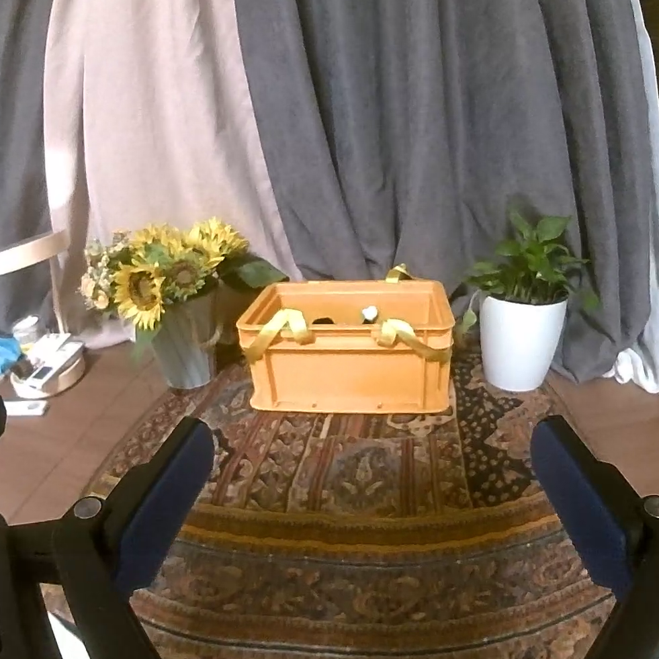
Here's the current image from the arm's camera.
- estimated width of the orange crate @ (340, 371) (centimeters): 28.0
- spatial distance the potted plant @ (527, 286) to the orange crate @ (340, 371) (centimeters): 30.0
